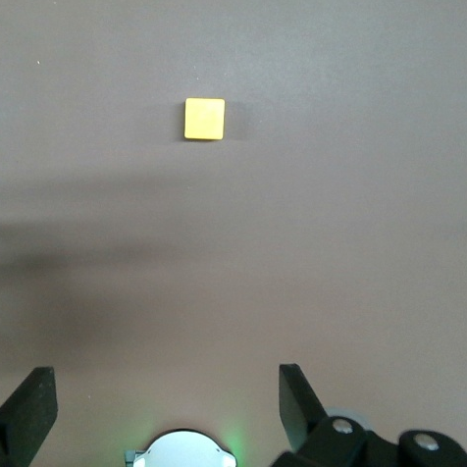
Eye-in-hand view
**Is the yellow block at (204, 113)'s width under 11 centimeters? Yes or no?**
yes

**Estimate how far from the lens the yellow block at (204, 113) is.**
I'd say 48.0 centimeters.

